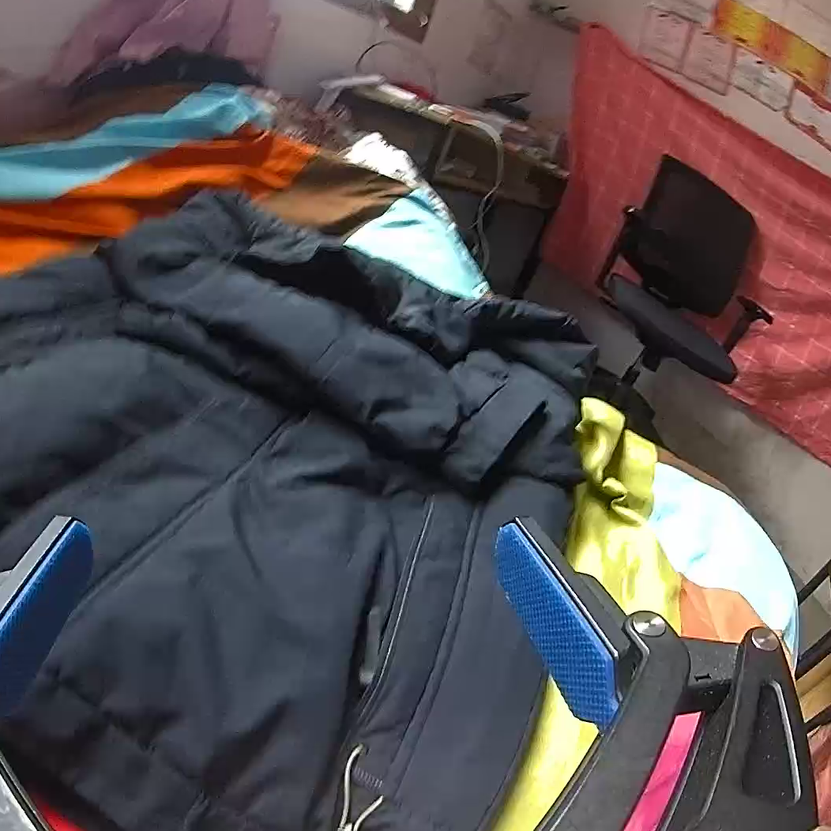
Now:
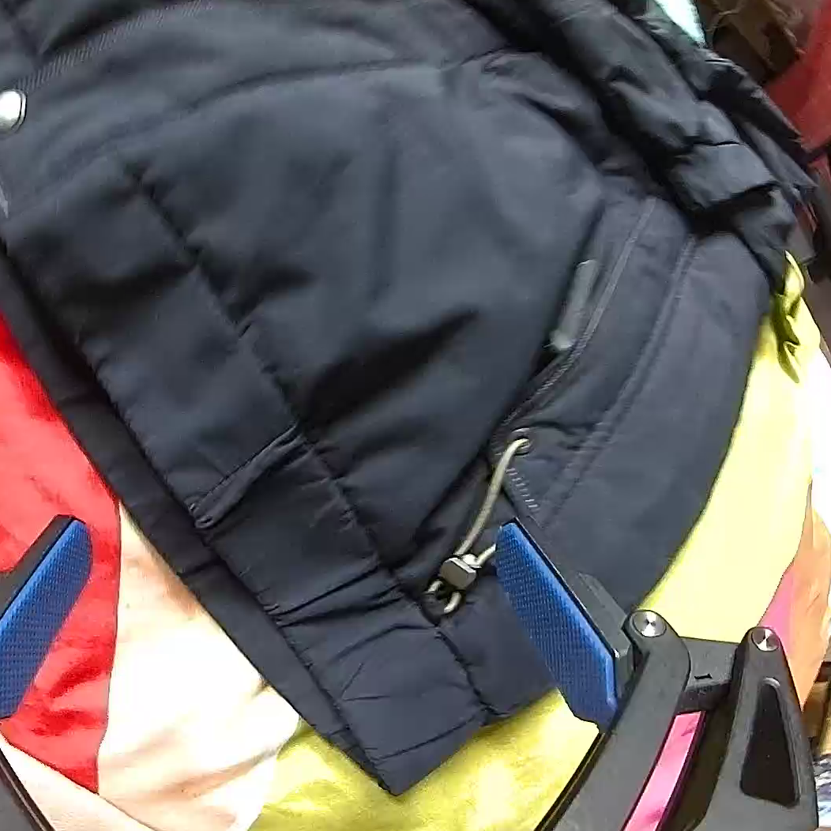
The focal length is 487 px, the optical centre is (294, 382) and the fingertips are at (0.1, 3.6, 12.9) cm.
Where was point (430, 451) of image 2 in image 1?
[291, 783]
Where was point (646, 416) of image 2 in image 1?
[454, 688]
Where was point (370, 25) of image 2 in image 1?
[173, 459]
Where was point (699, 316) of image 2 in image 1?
[490, 581]
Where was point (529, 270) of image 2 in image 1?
[321, 654]
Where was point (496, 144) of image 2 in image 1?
[281, 554]
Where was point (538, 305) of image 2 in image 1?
[334, 675]
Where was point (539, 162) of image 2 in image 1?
[318, 548]
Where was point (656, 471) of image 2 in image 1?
[474, 722]
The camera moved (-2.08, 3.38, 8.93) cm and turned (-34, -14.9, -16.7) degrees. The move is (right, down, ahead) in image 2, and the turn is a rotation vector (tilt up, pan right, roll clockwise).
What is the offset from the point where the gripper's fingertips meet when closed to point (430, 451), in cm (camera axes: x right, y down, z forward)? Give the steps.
In image 1: (291, 783)
Lens distortion: too large to triangulate
Estimated depth ~ 12.2 cm
Right of the camera = (x - centre x) * depth / focal length = (430 - 294) * 12.2 / 487 = 3.4 cm
Down from the camera = (y - centre y) * depth / focal length = (451 - 382) * 12.2 / 487 = 1.7 cm
From the fingertips = (right, down, depth) - fingertips = (3.4, 1.7, 12.2) - (0.1, 3.6, 12.9) = (3.3, -1.9, -0.7) cm
Between the fingers? no
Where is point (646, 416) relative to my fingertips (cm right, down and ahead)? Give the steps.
In image 1: (454, 688)
Lens distortion: too large to triangulate
Estimated depth ~ 14.3 cm
Right of the camera ~ 12.8 cm
Down from the camera ~ 1.3 cm
From the fingertips = (right, down, depth) - fingertips = (12.8, 1.3, 14.3) - (0.1, 3.6, 12.9) = (12.7, -2.3, 1.4) cm
Between the fingers? no
